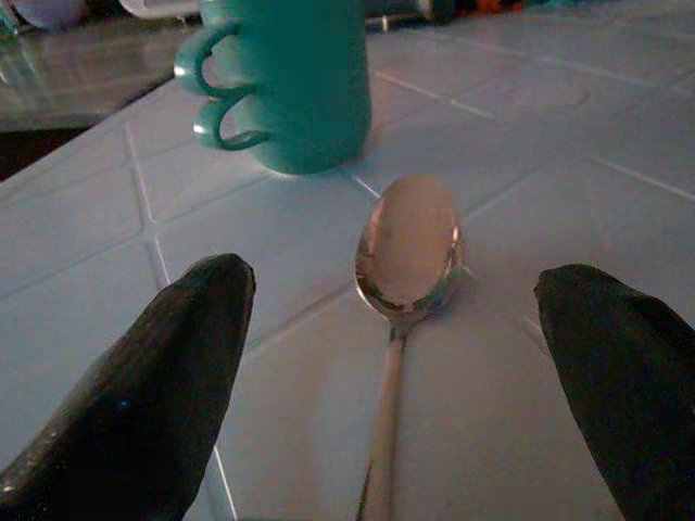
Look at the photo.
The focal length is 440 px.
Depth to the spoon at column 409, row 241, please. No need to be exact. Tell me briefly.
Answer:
That's 161 mm.
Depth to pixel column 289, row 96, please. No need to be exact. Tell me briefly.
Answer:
That's 208 mm.
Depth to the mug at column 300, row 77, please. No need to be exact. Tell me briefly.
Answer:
That's 203 mm.
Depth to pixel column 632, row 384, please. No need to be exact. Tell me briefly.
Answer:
That's 69 mm.
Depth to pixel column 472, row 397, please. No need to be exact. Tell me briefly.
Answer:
That's 126 mm.
